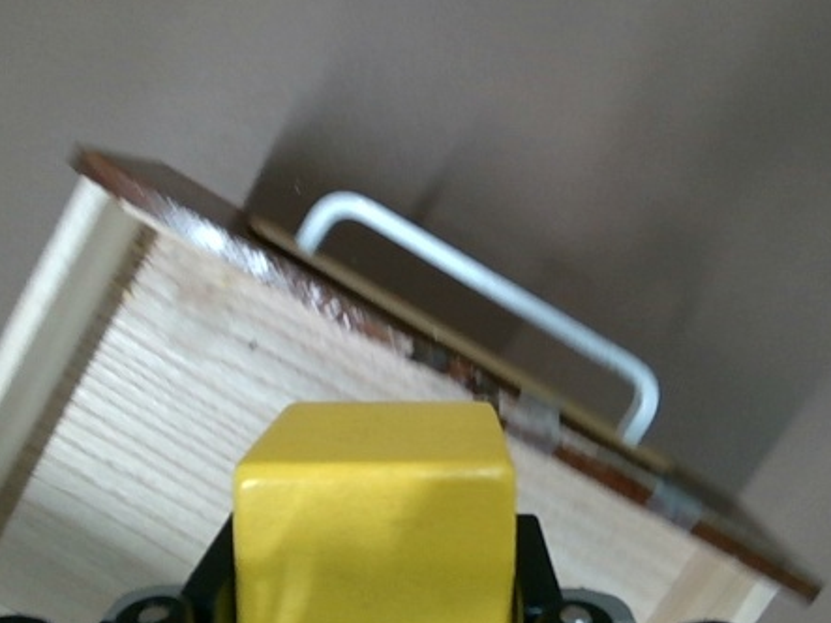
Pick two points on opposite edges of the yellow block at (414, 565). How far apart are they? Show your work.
Real span ≈ 5.1 cm
Endpoints: (235, 565), (513, 565)
Span in pixels = 513 − 235 = 278 px
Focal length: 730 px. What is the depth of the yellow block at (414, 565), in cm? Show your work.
Distance = focal length × real span / span in pixels = 730 × 5.1 / 278 = 13.4 cm
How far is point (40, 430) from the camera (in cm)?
34.5
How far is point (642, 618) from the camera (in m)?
0.35
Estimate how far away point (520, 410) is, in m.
0.27
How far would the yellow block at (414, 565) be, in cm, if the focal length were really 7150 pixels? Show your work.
Distance = focal length × real span / span in pixels = 7150 × 5.1 / 278 = 131.2 cm
